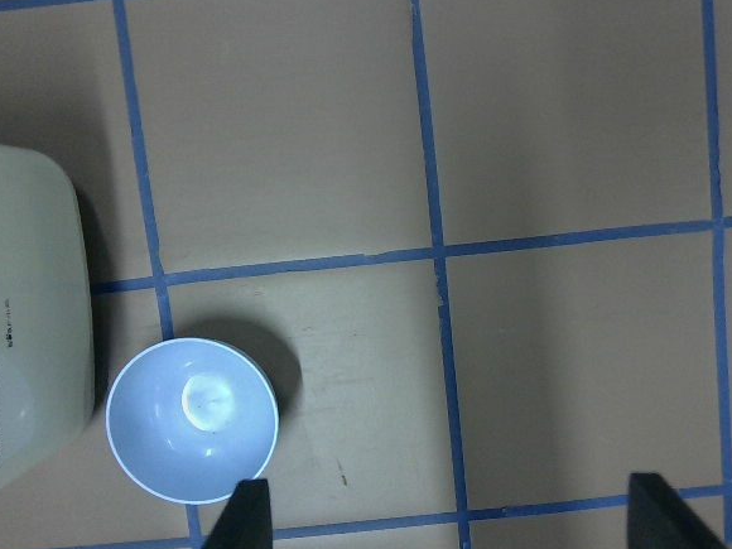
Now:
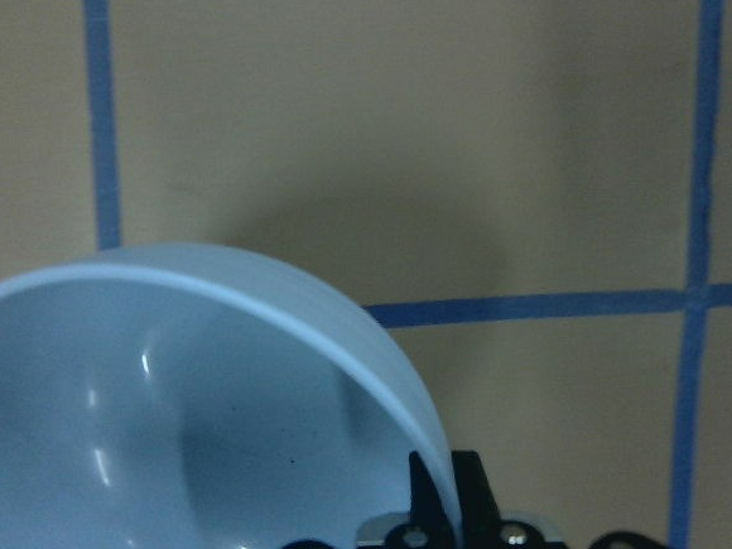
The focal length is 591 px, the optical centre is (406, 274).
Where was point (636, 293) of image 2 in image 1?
[634, 224]
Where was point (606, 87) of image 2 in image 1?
[623, 128]
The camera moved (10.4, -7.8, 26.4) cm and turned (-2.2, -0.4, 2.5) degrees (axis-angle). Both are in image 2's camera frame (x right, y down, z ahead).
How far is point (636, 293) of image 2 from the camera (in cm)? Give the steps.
Match in image 1: (634, 224)
Lens distortion: small
With the camera's turn undone = (634, 224) rotated by (2.2, 0.4, -2.5) degrees = (637, 191)
Parallax in y = 191 - 293 = -102 px
Pixels from centre = 191 - 274 = -83 px
Depth = (focal length * move down - pixels from centre * move ahead) / parallax = (591 * (-7.8) - (-83) * 26.4) / (-102) = (-4609.8 - (-2191.2)) / (-102) = -2418.6 / (-102) = 23.7 cm
